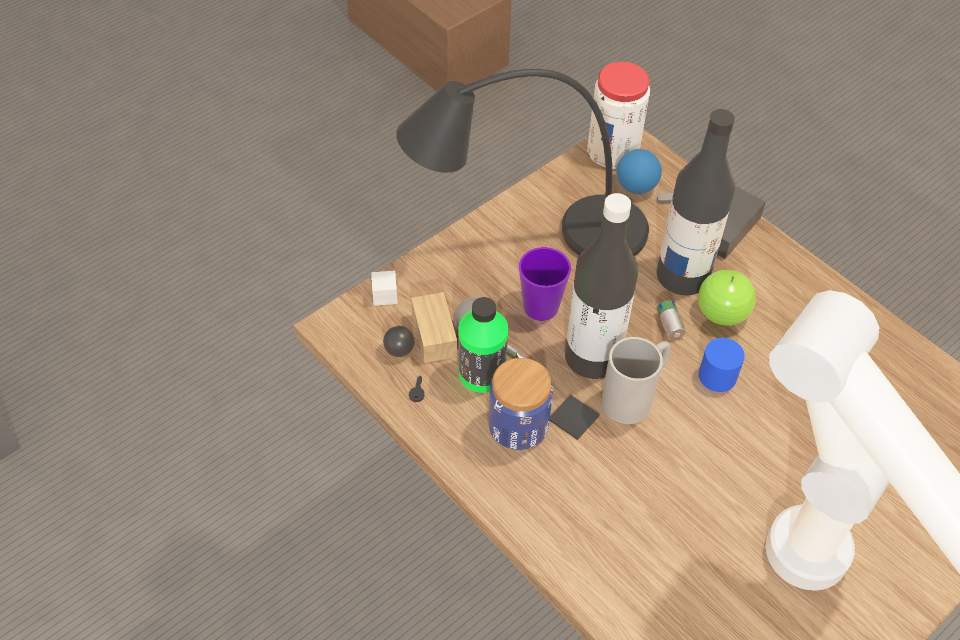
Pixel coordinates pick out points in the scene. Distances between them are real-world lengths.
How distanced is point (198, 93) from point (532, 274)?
193.1 centimetres

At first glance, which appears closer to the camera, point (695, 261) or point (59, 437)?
point (695, 261)

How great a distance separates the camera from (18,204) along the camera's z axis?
294.0cm

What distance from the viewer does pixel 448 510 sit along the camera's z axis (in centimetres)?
243.4

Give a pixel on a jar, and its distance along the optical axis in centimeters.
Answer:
(619,110), 164.7 centimeters

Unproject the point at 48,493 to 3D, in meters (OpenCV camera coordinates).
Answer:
(-0.922, 0.371, 2.444)

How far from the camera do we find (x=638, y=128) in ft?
5.54

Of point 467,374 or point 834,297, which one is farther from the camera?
point 467,374

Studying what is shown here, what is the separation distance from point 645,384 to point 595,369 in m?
0.11

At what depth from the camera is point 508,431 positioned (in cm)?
141.4

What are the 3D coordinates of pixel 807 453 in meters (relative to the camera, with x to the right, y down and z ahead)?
(0.416, 0.170, 1.453)

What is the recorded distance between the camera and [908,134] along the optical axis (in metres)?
3.14

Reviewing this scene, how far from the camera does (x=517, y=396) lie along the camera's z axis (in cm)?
137.4

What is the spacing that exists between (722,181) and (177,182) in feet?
6.26

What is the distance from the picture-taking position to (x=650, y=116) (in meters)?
3.17

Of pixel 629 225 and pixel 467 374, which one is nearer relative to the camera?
pixel 467 374

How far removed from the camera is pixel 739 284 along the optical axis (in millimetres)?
1528

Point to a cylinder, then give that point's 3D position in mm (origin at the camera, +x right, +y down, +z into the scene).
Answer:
(721,364), at (311, 57, 1471)

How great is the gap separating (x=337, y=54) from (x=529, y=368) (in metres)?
2.13
